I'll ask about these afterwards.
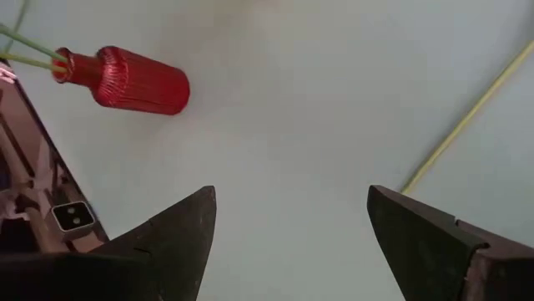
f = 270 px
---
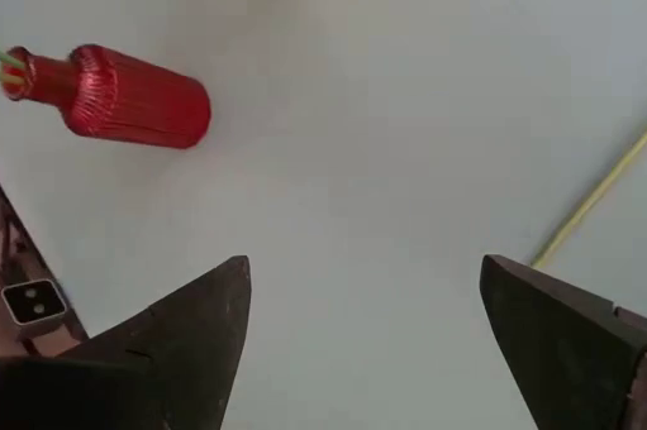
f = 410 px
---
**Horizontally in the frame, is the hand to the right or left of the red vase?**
right

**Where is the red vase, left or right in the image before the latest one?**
left

